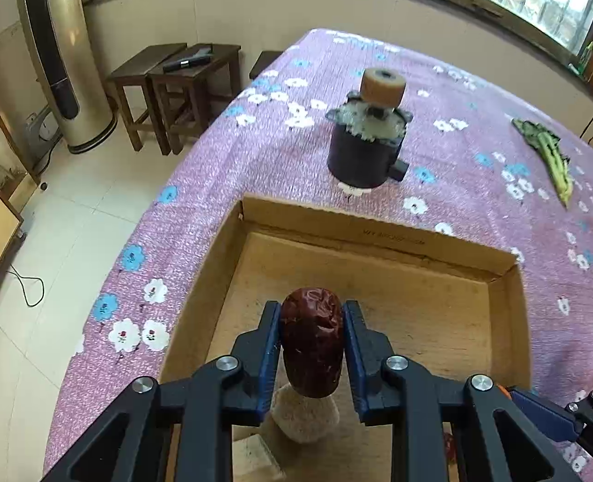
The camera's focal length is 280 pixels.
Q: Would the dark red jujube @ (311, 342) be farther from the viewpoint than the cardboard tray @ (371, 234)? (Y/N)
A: N
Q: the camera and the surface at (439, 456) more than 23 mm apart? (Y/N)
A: Y
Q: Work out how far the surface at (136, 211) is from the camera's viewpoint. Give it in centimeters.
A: About 111.8 cm
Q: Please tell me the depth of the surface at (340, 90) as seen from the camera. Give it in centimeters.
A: About 31.1 cm
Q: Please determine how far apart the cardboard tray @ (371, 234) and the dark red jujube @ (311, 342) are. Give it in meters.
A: About 0.096 m
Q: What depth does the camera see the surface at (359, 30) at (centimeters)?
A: About 87.9 cm
